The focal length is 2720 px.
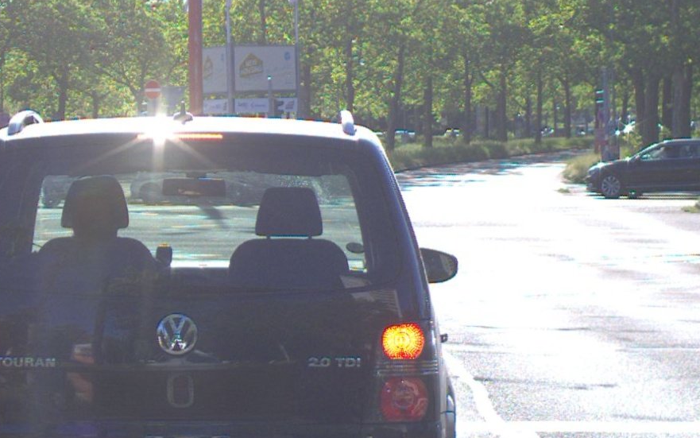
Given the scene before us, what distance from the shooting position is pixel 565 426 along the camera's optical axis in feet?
50.2

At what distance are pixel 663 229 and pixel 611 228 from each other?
2.88ft

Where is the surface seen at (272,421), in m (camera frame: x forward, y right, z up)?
(8.06, -0.23, -0.59)

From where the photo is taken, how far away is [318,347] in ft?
26.1

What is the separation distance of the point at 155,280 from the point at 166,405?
178 cm

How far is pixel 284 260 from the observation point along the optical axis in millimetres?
9620

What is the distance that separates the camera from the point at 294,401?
7971mm

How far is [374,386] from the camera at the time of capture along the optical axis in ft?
26.4

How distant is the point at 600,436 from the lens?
48.2 ft

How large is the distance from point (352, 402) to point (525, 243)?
3432 centimetres

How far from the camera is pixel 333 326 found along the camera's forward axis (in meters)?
8.00

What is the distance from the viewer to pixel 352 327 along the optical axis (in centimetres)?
800

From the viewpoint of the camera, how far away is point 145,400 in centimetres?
806

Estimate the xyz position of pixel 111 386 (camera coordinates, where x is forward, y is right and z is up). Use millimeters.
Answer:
(7683, -672, -470)

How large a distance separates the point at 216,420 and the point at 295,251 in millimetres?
549

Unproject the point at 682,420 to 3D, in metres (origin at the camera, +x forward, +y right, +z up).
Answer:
(15.84, 1.92, -1.15)
